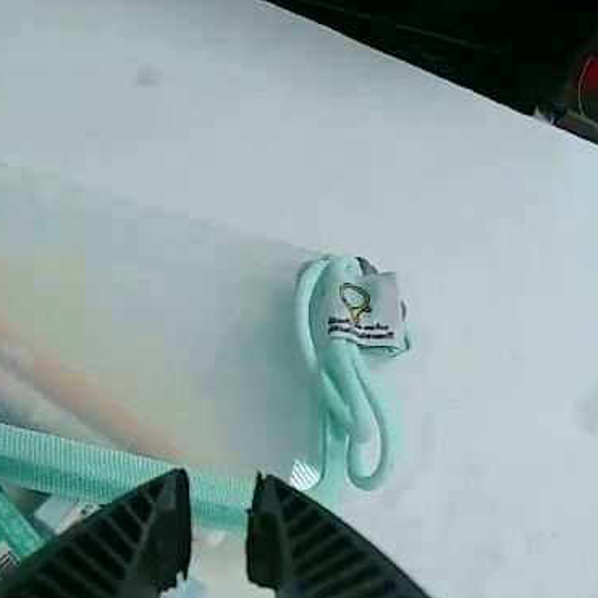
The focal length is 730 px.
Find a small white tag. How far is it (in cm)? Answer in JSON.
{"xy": [364, 304], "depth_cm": 27.1}
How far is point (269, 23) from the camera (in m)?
0.418
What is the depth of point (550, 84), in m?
0.581
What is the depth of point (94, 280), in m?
0.300
